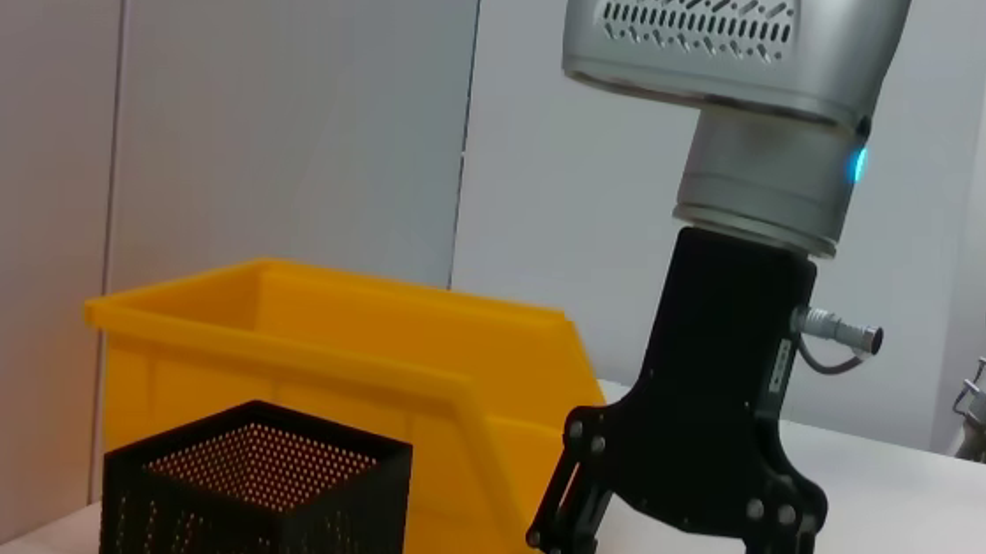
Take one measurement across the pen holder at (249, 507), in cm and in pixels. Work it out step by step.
Actual span ≈ 9.7 cm
Edge pixels: (103, 502), (408, 502)
Apparent span = 408 - 103 = 305 px
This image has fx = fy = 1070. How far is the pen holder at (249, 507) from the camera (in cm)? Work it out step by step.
Depth = focal length × actual span / apparent span = 1070 × 9.7 / 305 = 34.0 cm
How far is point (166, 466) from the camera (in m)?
0.366
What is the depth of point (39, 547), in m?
0.502
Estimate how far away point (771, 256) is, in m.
0.323
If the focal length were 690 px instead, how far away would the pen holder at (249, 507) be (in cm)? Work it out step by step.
Depth = focal length × actual span / apparent span = 690 × 9.7 / 305 = 21.9 cm
